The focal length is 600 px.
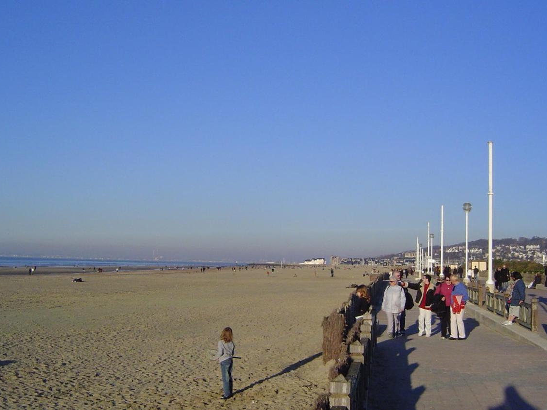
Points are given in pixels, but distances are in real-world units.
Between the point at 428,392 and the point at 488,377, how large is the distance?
4.59 ft

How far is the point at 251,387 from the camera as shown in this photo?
11.3 m

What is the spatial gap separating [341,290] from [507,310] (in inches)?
1177

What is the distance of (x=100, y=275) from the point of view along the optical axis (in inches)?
2892

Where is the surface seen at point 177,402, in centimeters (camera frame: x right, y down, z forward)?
(-165, 340, 1030)

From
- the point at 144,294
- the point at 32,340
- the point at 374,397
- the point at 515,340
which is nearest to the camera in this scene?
the point at 374,397

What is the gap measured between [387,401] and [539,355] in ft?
14.1

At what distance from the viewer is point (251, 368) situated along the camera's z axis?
1311 cm

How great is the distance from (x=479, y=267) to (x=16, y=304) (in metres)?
42.9

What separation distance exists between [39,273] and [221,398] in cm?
7261

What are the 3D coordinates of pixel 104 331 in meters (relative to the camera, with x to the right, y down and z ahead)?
(-5.41, 4.05, 19.26)

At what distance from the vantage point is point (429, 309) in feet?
45.1

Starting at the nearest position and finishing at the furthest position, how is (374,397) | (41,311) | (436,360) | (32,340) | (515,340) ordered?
(374,397) < (436,360) < (515,340) < (32,340) < (41,311)

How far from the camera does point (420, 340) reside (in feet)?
44.7

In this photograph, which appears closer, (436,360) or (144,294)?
(436,360)

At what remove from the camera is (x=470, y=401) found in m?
7.71

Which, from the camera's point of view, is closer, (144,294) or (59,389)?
(59,389)

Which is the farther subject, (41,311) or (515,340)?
(41,311)

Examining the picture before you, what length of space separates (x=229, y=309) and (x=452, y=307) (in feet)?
49.4

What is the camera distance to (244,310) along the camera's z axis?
26.5 metres

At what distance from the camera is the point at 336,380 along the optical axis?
16.4ft

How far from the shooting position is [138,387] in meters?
11.4

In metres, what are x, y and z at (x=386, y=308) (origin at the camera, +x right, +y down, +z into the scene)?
(2.58, 2.37, 13.55)
